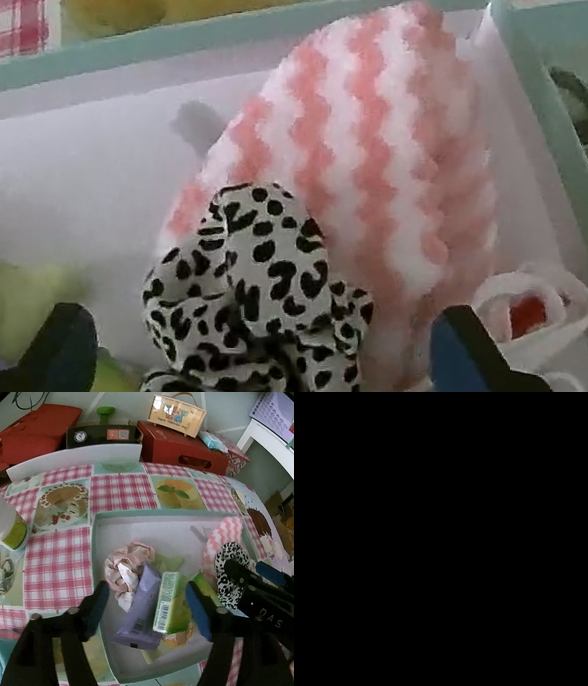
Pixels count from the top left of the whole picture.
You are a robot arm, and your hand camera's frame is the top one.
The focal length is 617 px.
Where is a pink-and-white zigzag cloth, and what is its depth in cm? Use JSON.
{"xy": [367, 136], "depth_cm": 16.4}
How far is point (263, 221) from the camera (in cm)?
12.9
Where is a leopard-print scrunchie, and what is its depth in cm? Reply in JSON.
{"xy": [267, 386], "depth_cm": 13.2}
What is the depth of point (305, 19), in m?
0.214
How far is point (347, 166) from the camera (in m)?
0.158
